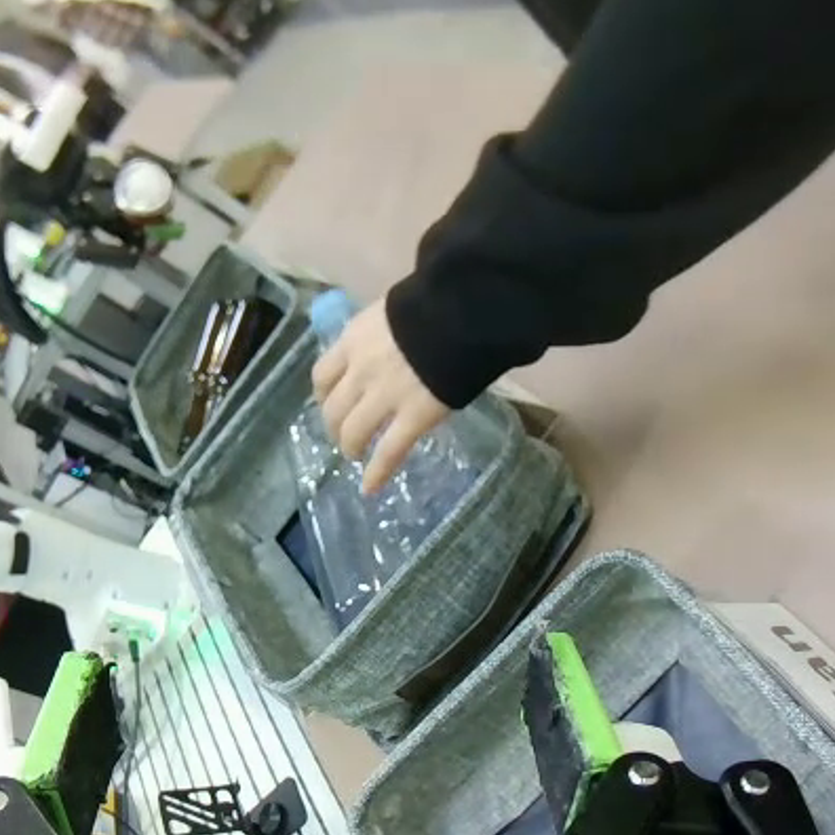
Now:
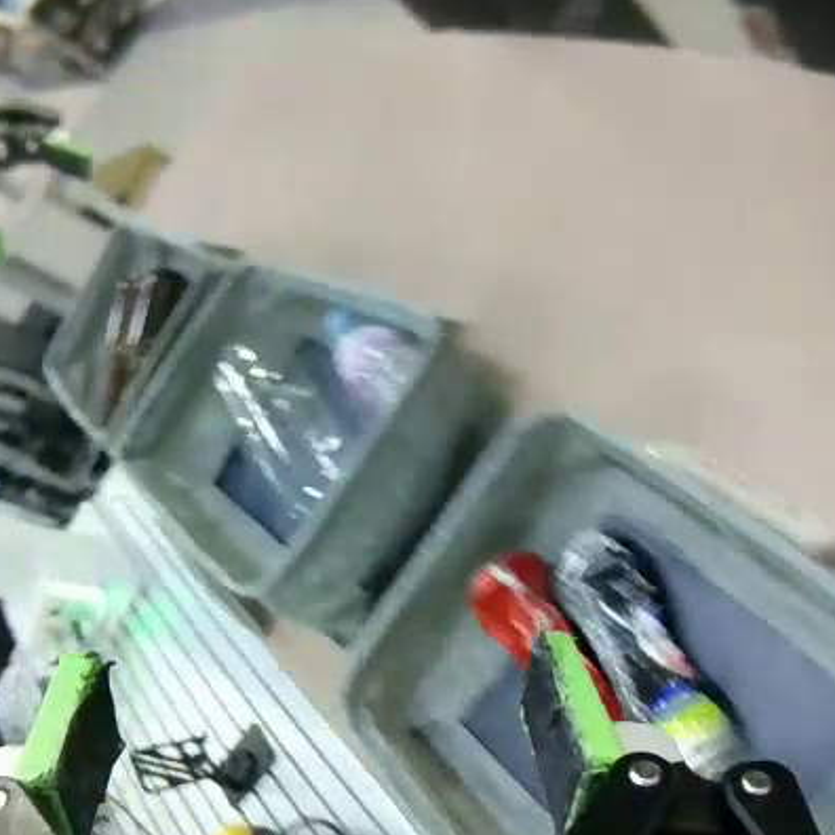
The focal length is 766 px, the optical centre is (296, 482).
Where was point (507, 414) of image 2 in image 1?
[583, 531]
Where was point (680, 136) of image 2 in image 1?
[813, 226]
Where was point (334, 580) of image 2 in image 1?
[369, 687]
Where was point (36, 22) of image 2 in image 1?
[177, 4]
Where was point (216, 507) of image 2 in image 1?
[272, 568]
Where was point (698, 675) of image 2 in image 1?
out of view
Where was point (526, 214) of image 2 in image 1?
hidden
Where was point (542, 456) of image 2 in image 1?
[608, 591]
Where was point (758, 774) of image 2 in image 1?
on the gripper
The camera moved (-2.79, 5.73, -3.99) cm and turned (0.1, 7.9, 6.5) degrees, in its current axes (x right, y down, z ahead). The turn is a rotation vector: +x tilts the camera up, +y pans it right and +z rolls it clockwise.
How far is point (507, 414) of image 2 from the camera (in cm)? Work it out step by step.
Match in image 1: (583, 531)
Lens distortion: too large to triangulate
Depth by eye: about 51.8 cm
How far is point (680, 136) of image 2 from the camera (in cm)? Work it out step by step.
Match in image 1: (813, 226)
Lens distortion: too large to triangulate
Depth by eye: about 47.5 cm
